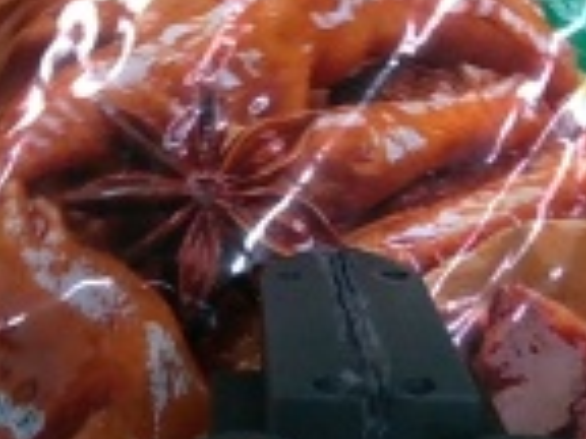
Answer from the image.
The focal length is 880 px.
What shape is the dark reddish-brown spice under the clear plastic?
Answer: Star-shaped, with several pointed arms
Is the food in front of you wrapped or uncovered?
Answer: The food is wrapped under shiny clear plastic.
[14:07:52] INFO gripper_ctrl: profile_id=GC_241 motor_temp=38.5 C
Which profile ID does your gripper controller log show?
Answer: GC_241
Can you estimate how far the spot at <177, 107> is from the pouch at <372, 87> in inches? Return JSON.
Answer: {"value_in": 1.0}
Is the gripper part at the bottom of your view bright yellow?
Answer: No, the gripper part is black or very dark grey.
